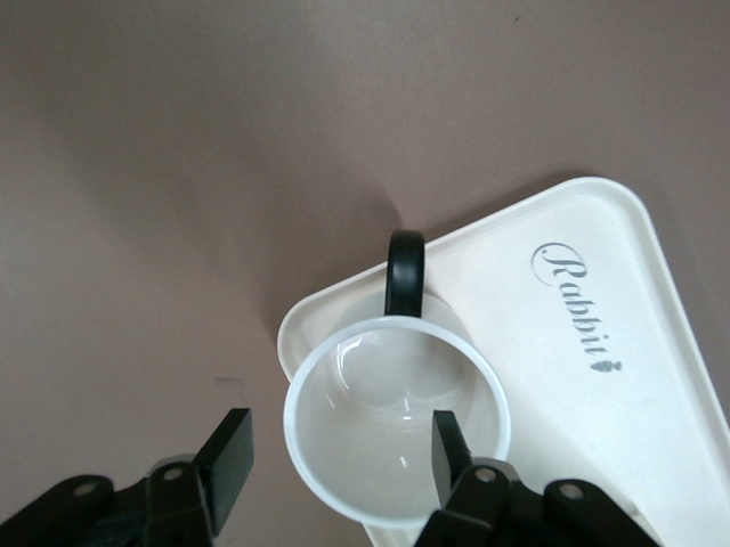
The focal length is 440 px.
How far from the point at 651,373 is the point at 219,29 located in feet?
1.039

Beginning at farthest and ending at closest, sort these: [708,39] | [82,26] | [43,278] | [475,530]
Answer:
[43,278] > [82,26] > [708,39] > [475,530]

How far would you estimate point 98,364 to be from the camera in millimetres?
288

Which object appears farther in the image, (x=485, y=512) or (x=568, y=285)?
(x=568, y=285)

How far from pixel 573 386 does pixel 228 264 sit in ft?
0.720

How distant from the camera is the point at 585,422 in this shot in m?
0.265

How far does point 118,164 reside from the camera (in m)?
0.264

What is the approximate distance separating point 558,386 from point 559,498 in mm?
176

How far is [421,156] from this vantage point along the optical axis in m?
0.249

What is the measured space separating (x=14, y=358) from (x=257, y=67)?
249mm

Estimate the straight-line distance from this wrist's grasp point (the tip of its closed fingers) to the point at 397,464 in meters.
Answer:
0.085

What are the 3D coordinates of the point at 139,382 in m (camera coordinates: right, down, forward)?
(-0.150, 0.068, 0.287)

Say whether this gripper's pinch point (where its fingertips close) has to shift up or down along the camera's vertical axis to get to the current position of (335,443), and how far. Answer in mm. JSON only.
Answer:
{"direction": "down", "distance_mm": 23}

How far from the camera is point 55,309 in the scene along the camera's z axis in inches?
11.16

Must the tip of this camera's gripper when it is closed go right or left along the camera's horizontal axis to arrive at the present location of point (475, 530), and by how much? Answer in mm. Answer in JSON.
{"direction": "right", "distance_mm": 31}

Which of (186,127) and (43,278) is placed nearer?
(186,127)

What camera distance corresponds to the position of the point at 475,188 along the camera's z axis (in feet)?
0.817

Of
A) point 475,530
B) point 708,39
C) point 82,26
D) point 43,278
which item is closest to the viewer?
point 475,530

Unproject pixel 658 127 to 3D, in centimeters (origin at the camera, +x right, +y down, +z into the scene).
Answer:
(15.6, -8.1, 23.5)

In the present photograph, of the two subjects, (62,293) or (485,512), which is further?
(62,293)

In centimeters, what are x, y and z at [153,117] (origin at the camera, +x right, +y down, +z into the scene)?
(-12.6, -9.4, 25.7)

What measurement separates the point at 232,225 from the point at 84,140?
0.335 ft

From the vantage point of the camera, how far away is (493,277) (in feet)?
0.833

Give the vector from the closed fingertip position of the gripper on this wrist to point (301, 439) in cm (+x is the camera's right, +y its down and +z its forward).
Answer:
(-1.9, 0.9, 3.0)

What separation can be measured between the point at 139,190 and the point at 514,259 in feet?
0.741

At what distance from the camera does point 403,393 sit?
0.882 ft

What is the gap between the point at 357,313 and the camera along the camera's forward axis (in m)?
0.260
